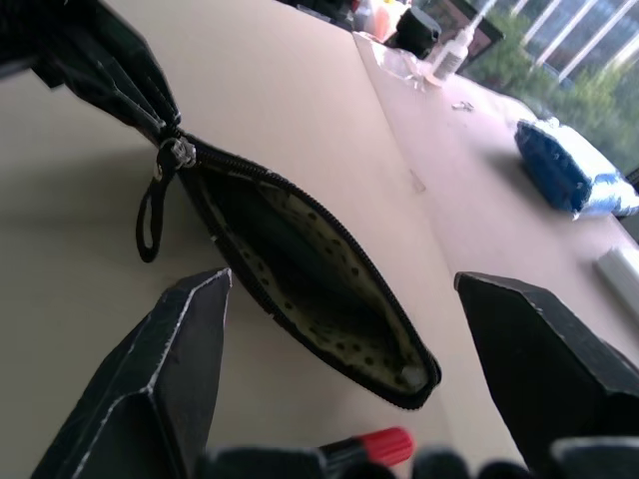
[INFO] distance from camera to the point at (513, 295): 79 mm
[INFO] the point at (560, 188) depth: 494 mm
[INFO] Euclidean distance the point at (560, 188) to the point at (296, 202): 447 mm
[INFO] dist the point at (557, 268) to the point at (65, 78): 458 mm
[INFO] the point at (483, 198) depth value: 446 mm
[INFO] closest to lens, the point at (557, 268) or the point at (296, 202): the point at (296, 202)
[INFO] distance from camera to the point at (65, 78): 159 mm
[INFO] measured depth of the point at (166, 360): 62 mm
